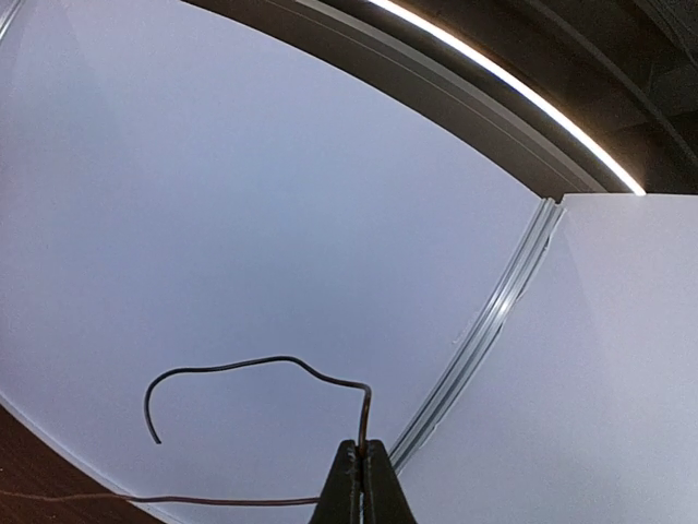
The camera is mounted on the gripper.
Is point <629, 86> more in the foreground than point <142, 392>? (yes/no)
no

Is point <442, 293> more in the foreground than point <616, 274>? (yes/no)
no

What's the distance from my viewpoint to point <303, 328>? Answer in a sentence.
Point <303, 328> sits about 585 millimeters away.

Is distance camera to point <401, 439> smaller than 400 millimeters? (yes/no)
no

